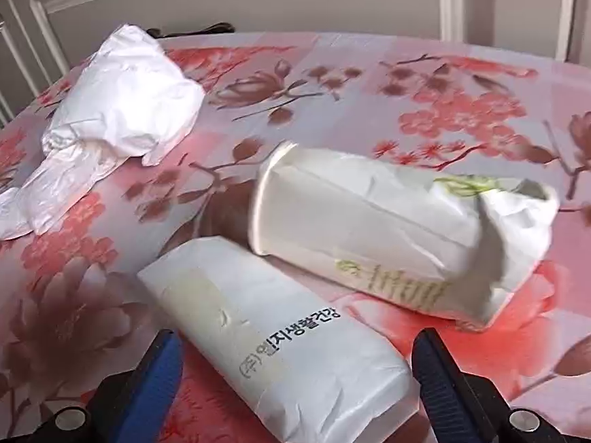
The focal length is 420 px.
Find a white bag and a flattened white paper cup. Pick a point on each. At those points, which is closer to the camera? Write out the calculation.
White bag: pixel (125, 111), depth ≈ 19.7 cm
Flattened white paper cup: pixel (279, 333), depth ≈ 11.2 cm
Depths: 11.2 < 19.7
Closer to the camera: flattened white paper cup
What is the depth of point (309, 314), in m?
0.12
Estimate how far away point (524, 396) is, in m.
0.11
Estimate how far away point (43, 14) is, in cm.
49.1
